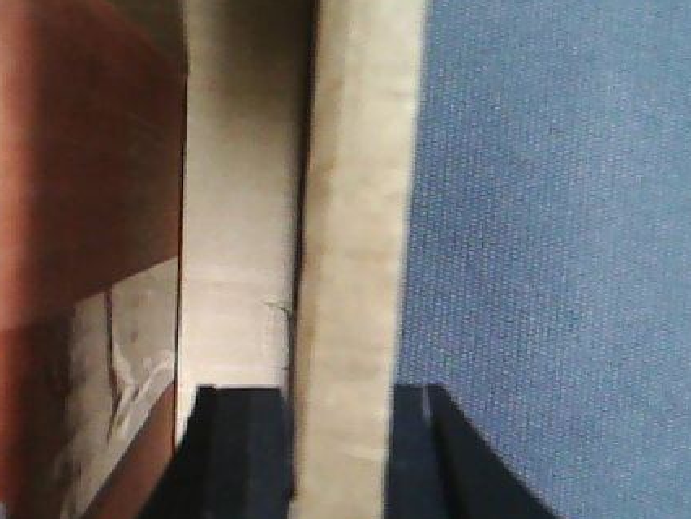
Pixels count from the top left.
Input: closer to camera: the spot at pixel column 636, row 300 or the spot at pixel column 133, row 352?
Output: The spot at pixel column 133, row 352
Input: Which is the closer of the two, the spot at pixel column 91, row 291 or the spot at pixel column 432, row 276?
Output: The spot at pixel column 91, row 291
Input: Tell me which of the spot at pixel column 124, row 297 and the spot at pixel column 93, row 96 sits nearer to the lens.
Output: The spot at pixel column 93, row 96
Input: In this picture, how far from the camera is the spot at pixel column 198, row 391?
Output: 10.7 cm
